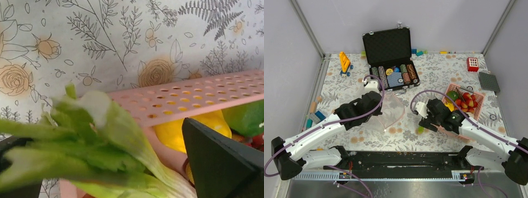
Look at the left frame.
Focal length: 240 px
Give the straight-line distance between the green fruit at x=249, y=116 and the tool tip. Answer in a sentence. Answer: Measured from the fingertips, the green fruit at x=249, y=116 is 18.6cm away.
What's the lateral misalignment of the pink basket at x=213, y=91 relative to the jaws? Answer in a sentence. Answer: I need to move sideways to line up with the pink basket at x=213, y=91, and the move is 9.2cm to the right.
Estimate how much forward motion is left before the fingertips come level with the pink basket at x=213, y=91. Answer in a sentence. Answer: Measured along the approach axis, the fingertips are short of the pink basket at x=213, y=91 by 6.6cm.
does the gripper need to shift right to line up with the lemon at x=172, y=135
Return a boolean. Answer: True
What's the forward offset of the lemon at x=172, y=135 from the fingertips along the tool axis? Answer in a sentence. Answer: The axial distance from the jaws to the lemon at x=172, y=135 is 3.6cm.
